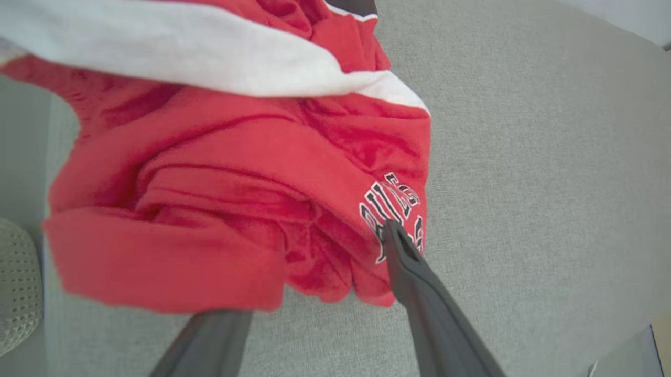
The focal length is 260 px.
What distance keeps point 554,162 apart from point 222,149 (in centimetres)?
26.5

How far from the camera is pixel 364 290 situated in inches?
5.71

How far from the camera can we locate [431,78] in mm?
193

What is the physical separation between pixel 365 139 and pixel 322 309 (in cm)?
9.9

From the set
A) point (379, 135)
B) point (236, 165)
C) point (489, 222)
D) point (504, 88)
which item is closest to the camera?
point (236, 165)

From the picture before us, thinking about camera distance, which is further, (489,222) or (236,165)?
(489,222)

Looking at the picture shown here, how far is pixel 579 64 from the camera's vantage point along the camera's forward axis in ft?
0.857

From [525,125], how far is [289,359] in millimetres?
258

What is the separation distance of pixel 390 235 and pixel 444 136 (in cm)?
12.6

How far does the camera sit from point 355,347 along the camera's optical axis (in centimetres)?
14.7

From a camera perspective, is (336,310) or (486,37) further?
(486,37)

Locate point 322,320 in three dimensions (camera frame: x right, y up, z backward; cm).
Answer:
(-0.5, -6.4, -14.7)

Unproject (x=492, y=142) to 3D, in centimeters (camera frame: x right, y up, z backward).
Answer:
(12.9, 5.4, -19.9)

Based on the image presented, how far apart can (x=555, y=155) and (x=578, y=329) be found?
145 mm

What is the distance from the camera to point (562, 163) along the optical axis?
0.217 meters

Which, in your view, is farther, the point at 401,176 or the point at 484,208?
the point at 484,208

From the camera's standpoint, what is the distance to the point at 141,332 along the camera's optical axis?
0.141 m

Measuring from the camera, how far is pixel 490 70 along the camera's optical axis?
0.705ft

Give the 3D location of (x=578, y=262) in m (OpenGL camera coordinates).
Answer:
(0.202, -0.042, -0.197)

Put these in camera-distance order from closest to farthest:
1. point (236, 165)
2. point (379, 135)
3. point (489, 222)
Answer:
1. point (236, 165)
2. point (379, 135)
3. point (489, 222)

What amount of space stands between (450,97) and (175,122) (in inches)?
7.53

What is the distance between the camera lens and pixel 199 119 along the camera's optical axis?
0.303 ft

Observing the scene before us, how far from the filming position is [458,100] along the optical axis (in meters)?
0.198
